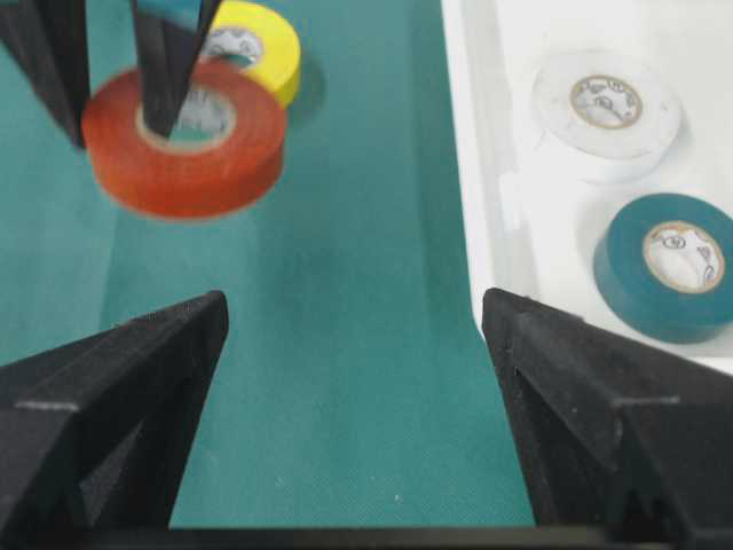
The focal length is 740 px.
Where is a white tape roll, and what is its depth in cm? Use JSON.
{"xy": [607, 117], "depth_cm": 38.5}
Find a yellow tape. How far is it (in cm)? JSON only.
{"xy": [276, 48], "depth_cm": 38.7}
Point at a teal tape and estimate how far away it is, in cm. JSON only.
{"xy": [668, 314], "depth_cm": 32.3}
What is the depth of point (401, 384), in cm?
31.7
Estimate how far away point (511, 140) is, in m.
0.39
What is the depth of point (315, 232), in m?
0.35
